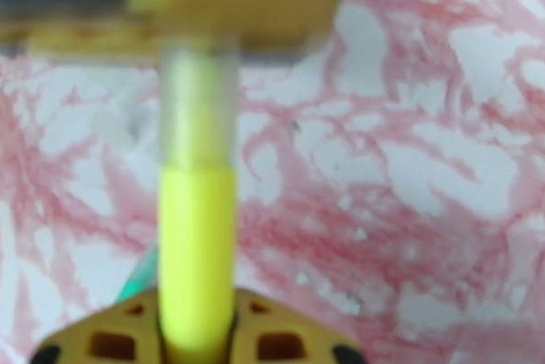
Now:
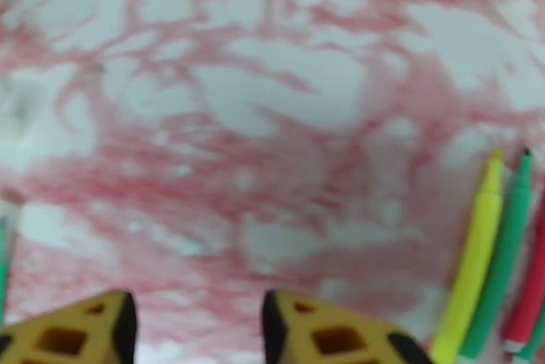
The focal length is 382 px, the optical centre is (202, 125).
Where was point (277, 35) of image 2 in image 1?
[453, 126]
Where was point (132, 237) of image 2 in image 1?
[298, 288]
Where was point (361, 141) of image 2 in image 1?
[507, 230]
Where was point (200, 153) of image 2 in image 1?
[378, 222]
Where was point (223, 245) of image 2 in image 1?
[380, 309]
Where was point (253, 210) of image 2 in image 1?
[413, 280]
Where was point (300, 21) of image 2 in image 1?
[473, 115]
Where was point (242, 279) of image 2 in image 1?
[388, 342]
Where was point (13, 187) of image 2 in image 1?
hidden
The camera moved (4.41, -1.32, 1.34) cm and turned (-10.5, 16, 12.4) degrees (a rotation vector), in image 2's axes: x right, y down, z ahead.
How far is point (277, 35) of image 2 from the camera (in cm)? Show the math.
In image 1: (453, 126)
Lens distortion: too large to triangulate
Estimated depth ~ 19.4 cm
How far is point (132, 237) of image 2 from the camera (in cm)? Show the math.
In image 1: (298, 288)
Lens distortion: too large to triangulate
Estimated depth ~ 17.8 cm
